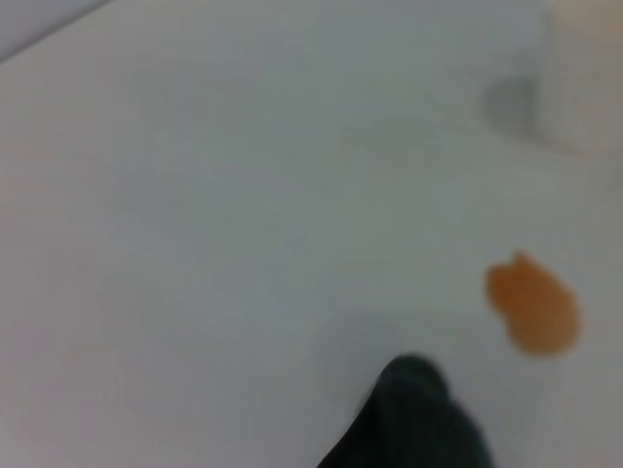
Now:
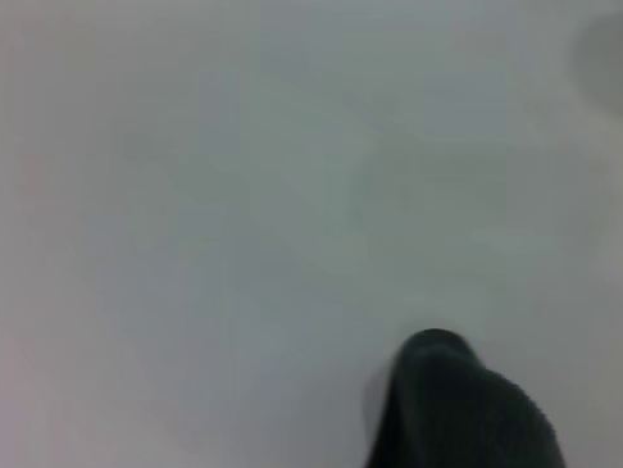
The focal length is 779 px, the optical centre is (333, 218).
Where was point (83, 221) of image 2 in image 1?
[168, 164]
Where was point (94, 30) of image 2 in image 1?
[174, 55]
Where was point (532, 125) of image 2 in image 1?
[477, 130]
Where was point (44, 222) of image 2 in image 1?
[141, 163]
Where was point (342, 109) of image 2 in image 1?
[346, 113]
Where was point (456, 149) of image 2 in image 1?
[424, 141]
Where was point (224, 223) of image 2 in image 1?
[264, 172]
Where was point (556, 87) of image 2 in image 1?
[495, 110]
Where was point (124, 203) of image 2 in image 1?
[196, 156]
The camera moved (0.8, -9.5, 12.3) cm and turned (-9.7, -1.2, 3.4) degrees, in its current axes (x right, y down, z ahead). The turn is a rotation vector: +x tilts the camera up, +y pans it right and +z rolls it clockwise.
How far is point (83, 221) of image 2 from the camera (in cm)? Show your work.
Same point in image 1: (168, 164)
Lens distortion: small
Corrected for the turn = (168, 164) rotated by (9.7, 1.2, -3.4) degrees = (174, 39)
Parallax in y = 39 - 221 = -182 px
Pixels from centre = 39 - 218 = -179 px
Depth = (focal length · move down - pixels from centre · move ahead) / parallax = (779 · (-9.5) - (-179) · 12.3) / (-182) = (-7400.5 - (-2201.7)) / (-182) = -5198.8 / (-182) = 28.6 cm
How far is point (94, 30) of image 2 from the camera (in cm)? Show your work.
Same point in image 1: (174, 55)
Lens distortion: small
Corrected for the turn = (174, 55) rotated by (9.7, 1.2, -3.4) degrees = (169, -78)
Parallax in y = -78 - 30 = -108 px
Pixels from centre = -78 - 218 = -296 px
Depth = (focal length · move down - pixels from centre · move ahead) / parallax = (779 · (-9.5) - (-296) · 12.3) / (-108) = (-7400.5 - (-3640.8)) / (-108) = -3759.7 / (-108) = 34.8 cm
